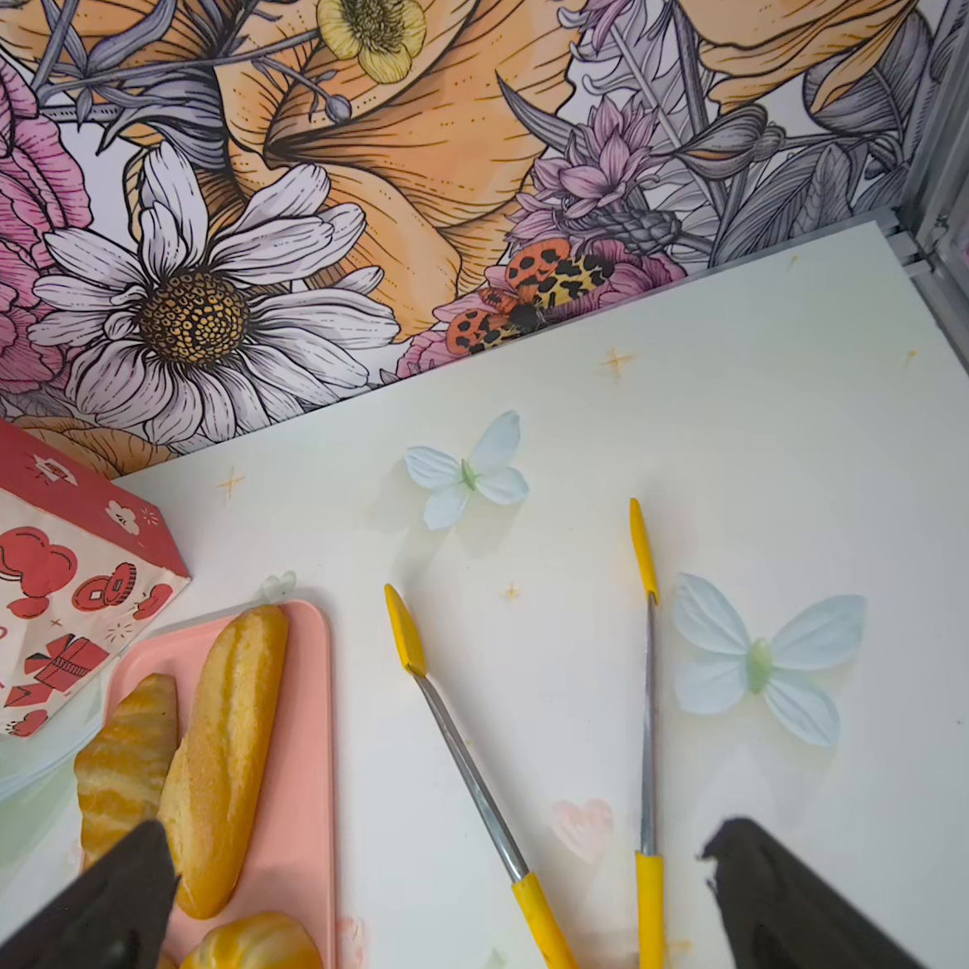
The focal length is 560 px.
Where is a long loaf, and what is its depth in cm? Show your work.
Pixel: (217, 766)
Opposite edges: (177, 750), (264, 768)
Span in pixels = √((264 − 177)² + (768 − 750)²) = 89 px
Actual span ≈ 6.4 cm
Depth = focal length × actual span / span in pixels = 560 × 6.4 / 89 = 40.3 cm
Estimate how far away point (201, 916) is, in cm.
37.3
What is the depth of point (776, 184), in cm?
42.1
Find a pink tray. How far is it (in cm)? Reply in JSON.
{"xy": [288, 874], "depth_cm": 38.2}
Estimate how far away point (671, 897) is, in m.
0.306
